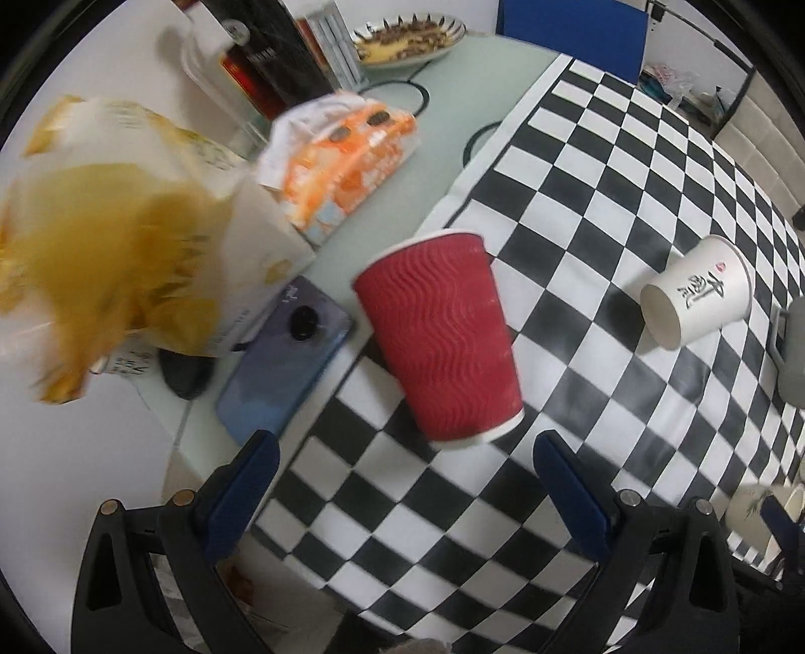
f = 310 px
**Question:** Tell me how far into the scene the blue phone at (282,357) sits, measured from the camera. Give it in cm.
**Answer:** 24.4 centimeters.

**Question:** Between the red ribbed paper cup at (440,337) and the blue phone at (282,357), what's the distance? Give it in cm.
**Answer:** 14.8 centimeters.

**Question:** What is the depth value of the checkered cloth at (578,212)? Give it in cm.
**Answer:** 21.8 centimeters.

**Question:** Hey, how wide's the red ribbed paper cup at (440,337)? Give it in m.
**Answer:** 0.076 meters.

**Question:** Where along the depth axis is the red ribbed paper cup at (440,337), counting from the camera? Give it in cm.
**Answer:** 16.0 centimeters.

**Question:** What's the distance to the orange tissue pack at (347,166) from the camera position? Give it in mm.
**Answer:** 210 millimeters.

